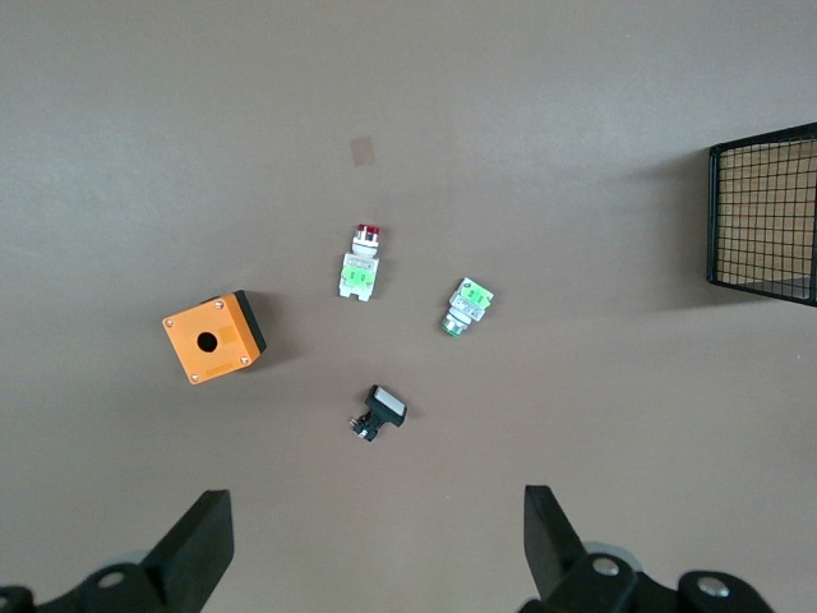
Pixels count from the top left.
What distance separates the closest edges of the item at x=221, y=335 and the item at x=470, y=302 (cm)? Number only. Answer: 20.1
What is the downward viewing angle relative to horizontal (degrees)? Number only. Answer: 79
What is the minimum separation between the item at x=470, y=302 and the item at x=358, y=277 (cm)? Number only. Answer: 8.6
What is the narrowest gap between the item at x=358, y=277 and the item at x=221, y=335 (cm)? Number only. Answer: 9.9
